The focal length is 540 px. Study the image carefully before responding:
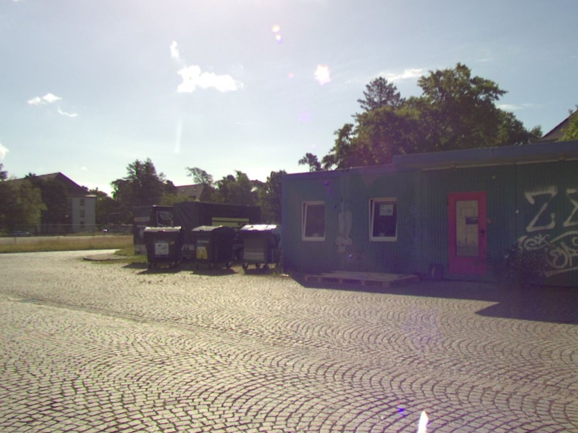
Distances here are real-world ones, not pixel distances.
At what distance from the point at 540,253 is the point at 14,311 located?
11.1m

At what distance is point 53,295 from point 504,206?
11.3 meters

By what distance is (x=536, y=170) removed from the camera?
38.8 feet

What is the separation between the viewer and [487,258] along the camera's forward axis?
12.6 m

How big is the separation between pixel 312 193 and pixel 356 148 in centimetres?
2458

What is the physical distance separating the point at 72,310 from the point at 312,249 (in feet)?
23.1

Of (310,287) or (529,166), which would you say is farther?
(310,287)

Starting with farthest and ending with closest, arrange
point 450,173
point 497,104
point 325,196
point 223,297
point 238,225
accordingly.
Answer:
1. point 497,104
2. point 238,225
3. point 325,196
4. point 450,173
5. point 223,297

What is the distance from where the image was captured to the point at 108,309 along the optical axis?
11.2m

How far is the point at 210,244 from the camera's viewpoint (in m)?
18.2

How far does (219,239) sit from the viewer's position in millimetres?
18239

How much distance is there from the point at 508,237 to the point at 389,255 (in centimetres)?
326

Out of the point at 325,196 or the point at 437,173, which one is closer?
the point at 437,173

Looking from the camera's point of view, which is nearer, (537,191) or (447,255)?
(537,191)

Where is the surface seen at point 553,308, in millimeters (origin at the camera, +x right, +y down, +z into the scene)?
(4734, 1601, 9250)

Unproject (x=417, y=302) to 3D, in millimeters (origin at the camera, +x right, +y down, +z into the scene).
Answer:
(2551, 1658, 10430)

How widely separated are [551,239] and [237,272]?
10838mm

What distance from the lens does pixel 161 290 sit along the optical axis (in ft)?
46.7

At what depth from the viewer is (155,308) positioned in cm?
1103

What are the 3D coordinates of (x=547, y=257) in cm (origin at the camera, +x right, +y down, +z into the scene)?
(580, 89, 1162)

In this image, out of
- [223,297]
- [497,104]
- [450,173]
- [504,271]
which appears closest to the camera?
[504,271]

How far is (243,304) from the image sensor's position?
11015 millimetres

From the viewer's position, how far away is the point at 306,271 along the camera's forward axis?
1624 centimetres
